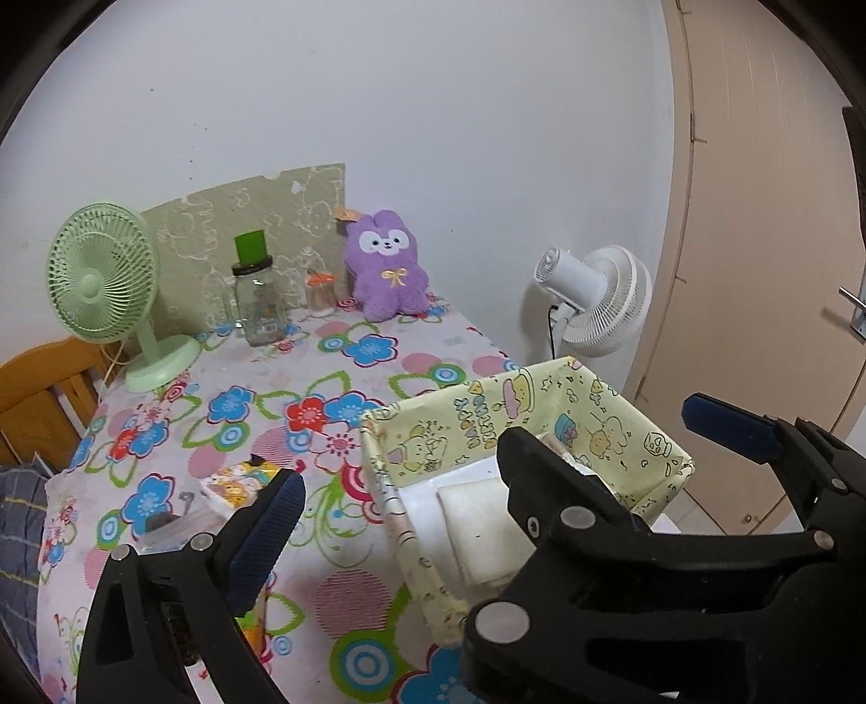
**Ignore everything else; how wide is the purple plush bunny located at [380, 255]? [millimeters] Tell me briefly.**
Somewhere near 116 millimeters.

